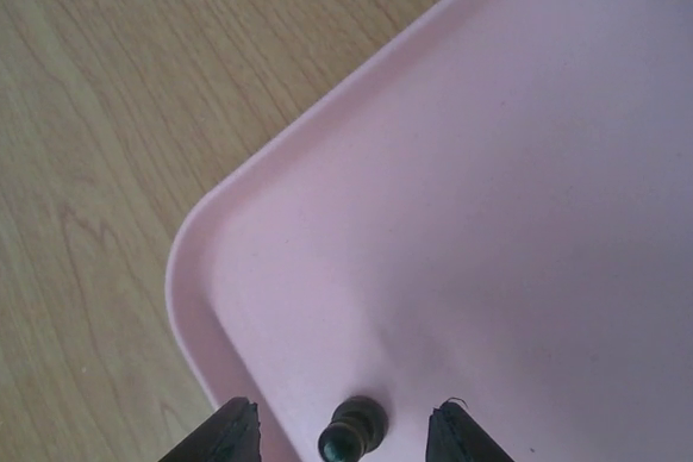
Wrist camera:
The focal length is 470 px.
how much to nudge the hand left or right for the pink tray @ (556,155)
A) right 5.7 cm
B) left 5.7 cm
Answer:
A
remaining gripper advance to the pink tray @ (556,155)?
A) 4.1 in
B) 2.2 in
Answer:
B
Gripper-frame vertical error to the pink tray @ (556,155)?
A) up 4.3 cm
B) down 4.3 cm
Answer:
A
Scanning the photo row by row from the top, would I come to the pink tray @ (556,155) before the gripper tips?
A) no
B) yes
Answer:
B
